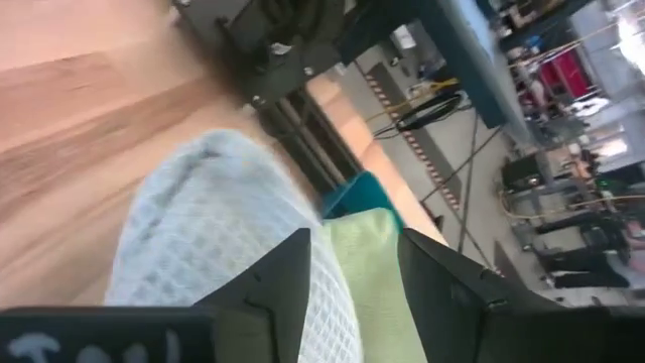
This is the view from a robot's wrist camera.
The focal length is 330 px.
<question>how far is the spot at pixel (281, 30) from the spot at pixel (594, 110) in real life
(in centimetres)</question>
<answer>529.0 centimeters</answer>
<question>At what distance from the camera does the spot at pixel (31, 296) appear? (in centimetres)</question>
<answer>16.6 centimeters</answer>
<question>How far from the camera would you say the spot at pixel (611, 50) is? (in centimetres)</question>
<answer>399.2 centimeters</answer>
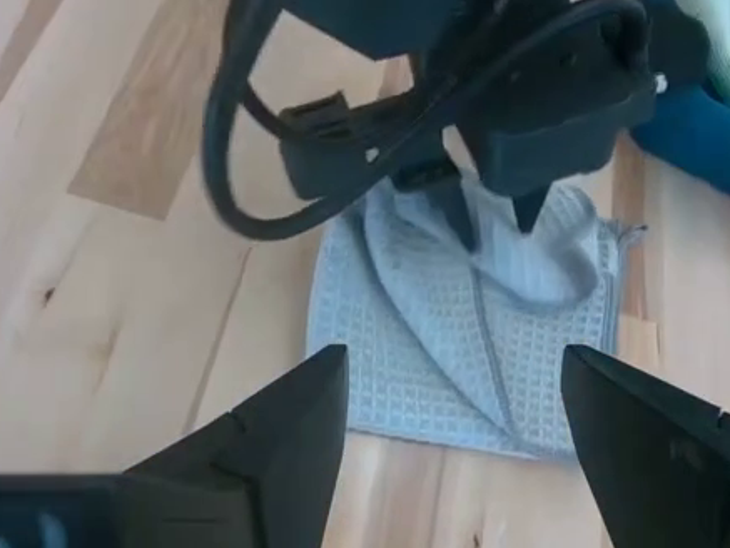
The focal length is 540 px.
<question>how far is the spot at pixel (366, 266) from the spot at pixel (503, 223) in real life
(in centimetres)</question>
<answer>7.7 centimeters</answer>
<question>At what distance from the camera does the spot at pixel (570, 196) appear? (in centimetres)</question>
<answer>31.3 centimeters</answer>
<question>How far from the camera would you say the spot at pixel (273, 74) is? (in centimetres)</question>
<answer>32.1 centimeters</answer>
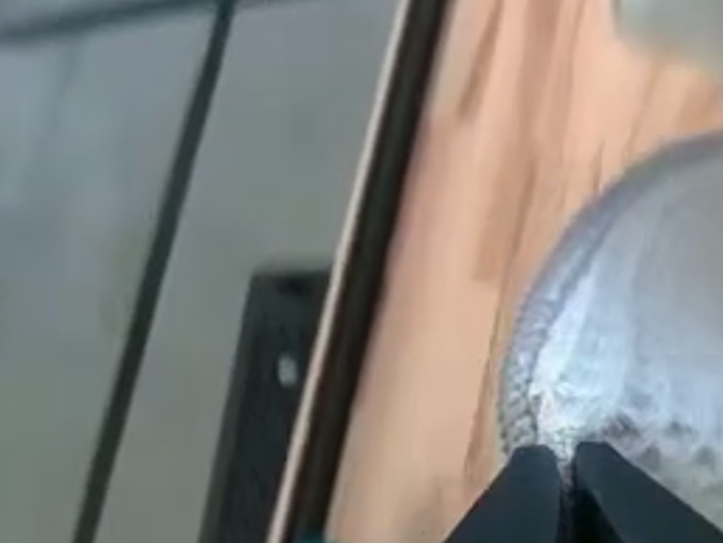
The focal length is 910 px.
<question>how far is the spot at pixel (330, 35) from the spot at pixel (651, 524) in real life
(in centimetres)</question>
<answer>207.7 centimeters</answer>
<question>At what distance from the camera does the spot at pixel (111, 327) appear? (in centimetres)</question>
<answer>220.2 centimeters</answer>
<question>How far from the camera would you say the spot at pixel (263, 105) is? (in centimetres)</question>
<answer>214.4 centimeters</answer>
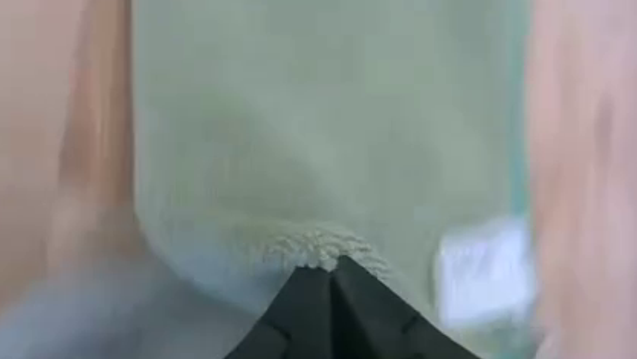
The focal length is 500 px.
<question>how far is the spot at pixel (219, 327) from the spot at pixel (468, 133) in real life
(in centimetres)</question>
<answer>13.3 centimeters</answer>
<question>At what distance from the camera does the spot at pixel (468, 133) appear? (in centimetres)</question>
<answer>22.1 centimeters</answer>
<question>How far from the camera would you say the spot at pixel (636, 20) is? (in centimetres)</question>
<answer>29.4 centimeters</answer>
